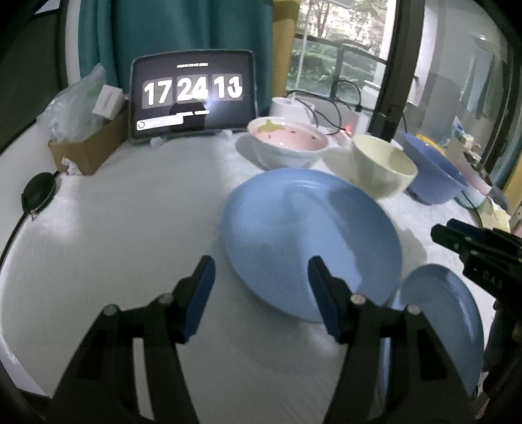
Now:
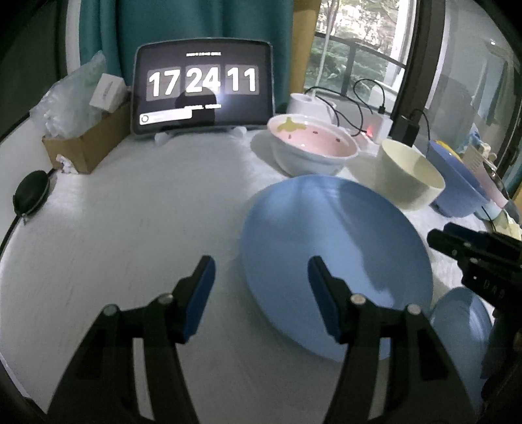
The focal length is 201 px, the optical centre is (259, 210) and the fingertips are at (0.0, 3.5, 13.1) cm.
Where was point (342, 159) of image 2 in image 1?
[312, 152]
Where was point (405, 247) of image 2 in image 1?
[375, 229]
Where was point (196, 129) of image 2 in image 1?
[187, 133]
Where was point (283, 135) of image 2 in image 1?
[262, 135]
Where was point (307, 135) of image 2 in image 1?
[286, 134]
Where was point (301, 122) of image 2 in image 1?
[279, 123]
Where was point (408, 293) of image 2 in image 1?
[379, 270]
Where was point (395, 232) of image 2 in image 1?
[367, 216]
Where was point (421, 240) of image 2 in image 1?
[392, 224]
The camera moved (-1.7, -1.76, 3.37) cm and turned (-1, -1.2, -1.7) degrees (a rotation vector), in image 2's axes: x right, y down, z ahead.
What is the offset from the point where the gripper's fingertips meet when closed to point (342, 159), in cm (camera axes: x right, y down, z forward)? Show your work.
Match in image 1: (312, 152)
Lens distortion: too large to triangulate
Estimated depth ~ 19.8 cm
Right of the camera ~ 9.0 cm
Down from the camera ~ -5.5 cm
Offset = (right, down, depth) - fingertips = (9.0, -5.5, 19.8) - (0.0, 3.5, 13.1) = (9.0, -9.0, 6.7) cm
Between the fingers? no
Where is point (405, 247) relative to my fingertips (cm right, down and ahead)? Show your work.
Match in image 1: (375, 229)
Lens distortion: too large to triangulate
Estimated depth ~ 17.6 cm
Right of the camera ~ 16.3 cm
Down from the camera ~ 4.1 cm
Offset = (right, down, depth) - fingertips = (16.3, 4.1, 17.6) - (0.0, 3.5, 13.1) = (16.3, 0.6, 4.5) cm
Between the fingers? no
